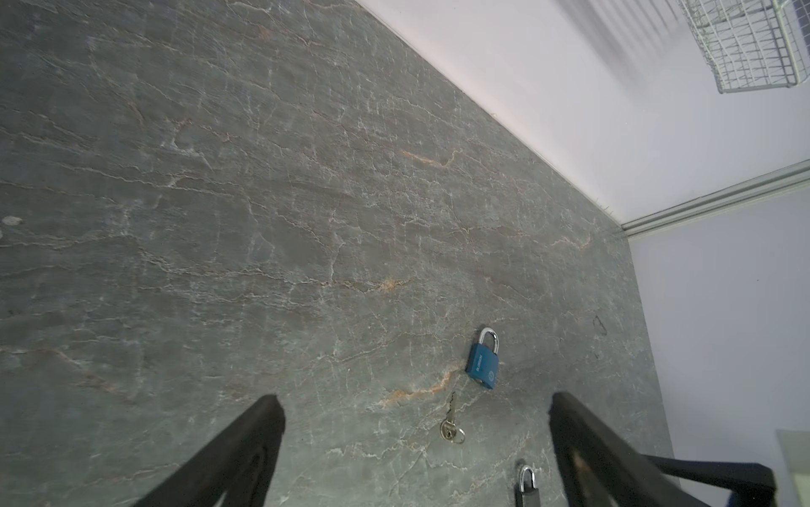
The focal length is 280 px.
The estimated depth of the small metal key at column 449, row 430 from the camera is 292 mm.
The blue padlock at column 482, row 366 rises 16 mm from the work surface.
